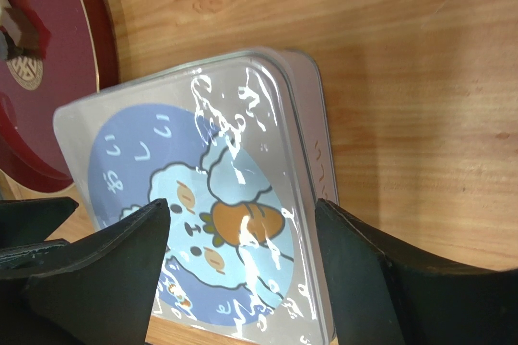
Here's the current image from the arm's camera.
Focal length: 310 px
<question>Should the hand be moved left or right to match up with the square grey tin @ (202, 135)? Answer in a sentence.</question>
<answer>Aligning the TCP with the square grey tin @ (202, 135) requires a shift to the left.</answer>
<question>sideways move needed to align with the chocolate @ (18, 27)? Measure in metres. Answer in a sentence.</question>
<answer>Relative to the jaws, the side-to-side position of the chocolate @ (18, 27) is 0.210 metres left.</answer>
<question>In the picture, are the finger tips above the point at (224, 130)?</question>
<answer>No.</answer>
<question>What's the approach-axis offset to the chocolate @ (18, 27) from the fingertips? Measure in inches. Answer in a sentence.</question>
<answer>To be level with the chocolate @ (18, 27), the gripper must still advance 8.1 inches.</answer>
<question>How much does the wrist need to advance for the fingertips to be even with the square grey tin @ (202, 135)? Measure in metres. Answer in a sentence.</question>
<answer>Only counting the approach direction, the square grey tin @ (202, 135) is forward of the fingertip plane by 0.039 metres.</answer>
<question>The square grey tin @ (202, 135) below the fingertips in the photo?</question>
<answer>No.</answer>
